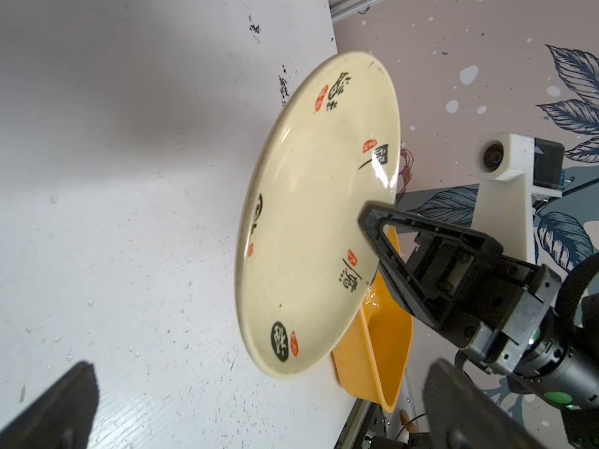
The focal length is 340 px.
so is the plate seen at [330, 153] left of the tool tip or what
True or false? false
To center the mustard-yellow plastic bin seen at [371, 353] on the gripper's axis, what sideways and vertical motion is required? right 6.0 in, down 12.2 in
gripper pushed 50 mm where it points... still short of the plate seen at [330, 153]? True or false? true
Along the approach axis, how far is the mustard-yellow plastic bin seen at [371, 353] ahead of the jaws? 9.7 in
